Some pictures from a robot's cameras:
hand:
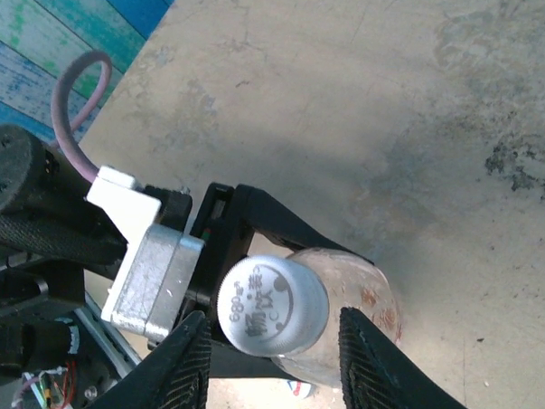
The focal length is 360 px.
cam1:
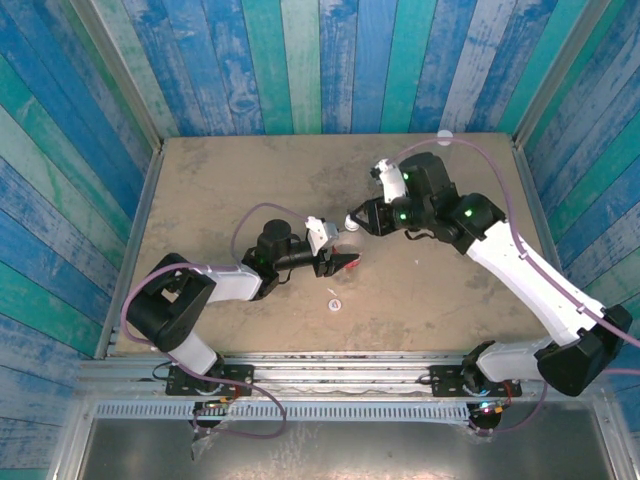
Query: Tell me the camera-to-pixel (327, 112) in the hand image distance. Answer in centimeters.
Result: 42.8
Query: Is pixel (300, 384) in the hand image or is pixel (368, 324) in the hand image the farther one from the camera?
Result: pixel (300, 384) in the hand image
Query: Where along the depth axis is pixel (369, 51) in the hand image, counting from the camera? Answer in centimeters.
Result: 43.0
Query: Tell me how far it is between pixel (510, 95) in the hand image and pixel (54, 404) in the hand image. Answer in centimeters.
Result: 63.7
